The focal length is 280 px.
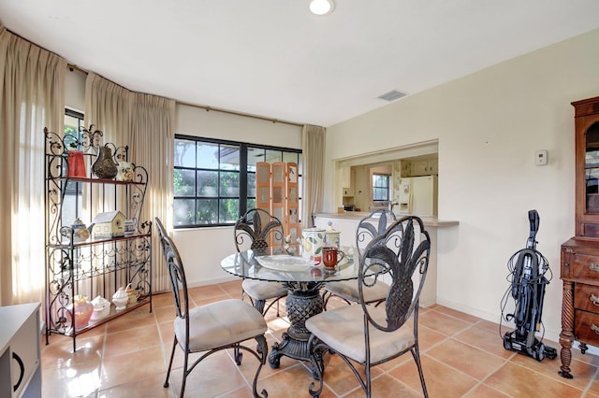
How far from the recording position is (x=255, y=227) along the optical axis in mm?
2758

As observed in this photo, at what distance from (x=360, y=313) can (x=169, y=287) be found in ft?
9.31

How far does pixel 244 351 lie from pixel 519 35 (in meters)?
3.30

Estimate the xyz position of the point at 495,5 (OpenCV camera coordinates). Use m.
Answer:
(1.29, -1.28, 1.83)

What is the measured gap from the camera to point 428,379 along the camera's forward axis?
5.98ft

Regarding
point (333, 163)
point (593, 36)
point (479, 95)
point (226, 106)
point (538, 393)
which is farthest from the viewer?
point (333, 163)

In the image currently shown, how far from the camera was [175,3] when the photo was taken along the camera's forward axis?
182 centimetres

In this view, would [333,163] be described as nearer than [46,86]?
No

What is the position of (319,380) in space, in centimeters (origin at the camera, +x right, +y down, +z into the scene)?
(13, 115, 175)

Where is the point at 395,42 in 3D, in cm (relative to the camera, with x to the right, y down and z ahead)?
(78, -128, 226)

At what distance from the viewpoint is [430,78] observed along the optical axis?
2.94m

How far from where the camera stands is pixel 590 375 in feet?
6.11

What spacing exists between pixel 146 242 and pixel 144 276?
16.0 inches

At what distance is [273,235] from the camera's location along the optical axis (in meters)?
4.21

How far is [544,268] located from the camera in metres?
2.21

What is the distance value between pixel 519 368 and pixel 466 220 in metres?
1.39

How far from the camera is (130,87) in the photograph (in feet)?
10.5

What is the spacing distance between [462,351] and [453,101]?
96.3 inches

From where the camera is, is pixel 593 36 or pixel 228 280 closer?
pixel 593 36

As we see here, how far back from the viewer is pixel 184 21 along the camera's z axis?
2.01 metres

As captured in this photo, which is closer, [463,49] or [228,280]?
[463,49]

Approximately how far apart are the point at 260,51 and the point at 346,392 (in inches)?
104

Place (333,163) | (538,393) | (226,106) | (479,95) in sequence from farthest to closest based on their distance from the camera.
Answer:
(333,163)
(226,106)
(479,95)
(538,393)
